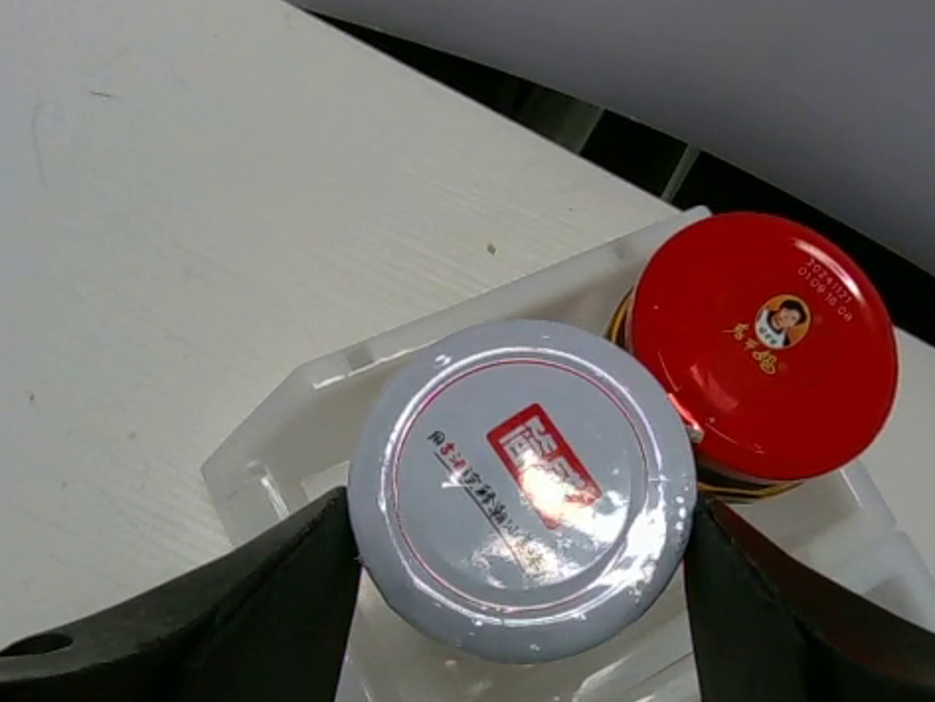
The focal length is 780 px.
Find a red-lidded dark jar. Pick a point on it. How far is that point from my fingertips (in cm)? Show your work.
Where the fingertips would meet: pixel (523, 509), depth ≈ 14.9 cm
Red-lidded dark jar: pixel (764, 333), depth ≈ 17.4 cm
Ahead = object depth - fingertip depth = 17.4 - 14.9 = 2.5 cm
Right of the fingertips ≈ 5.3 cm
Down from the fingertips ≈ -3.7 cm
Distance = sqrt(ahead^2 + right^2 + down^2) = sqrt(2.5^2 + 5.3^2 + (-3.7)^2) = 6.9 cm
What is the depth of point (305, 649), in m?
0.114
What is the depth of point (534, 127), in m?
0.371
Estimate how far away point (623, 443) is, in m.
0.135
